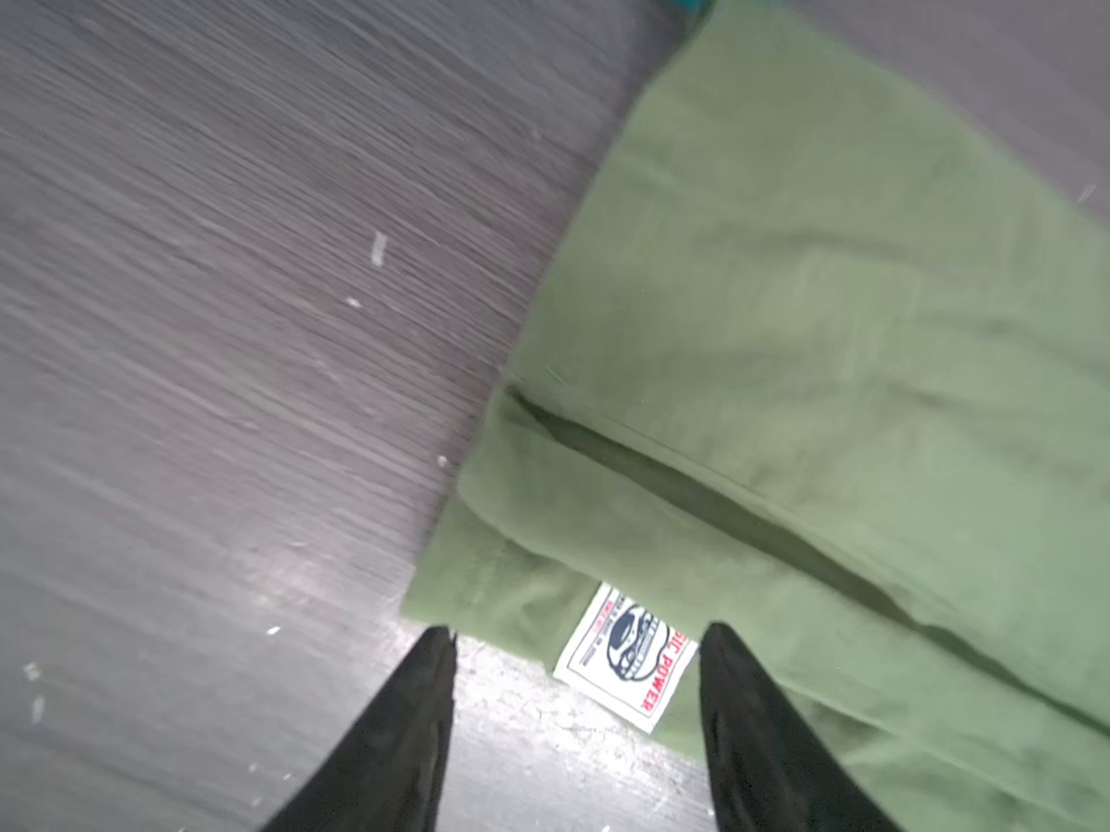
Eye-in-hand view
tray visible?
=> No.
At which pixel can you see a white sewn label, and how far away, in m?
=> [626, 656], 0.160 meters
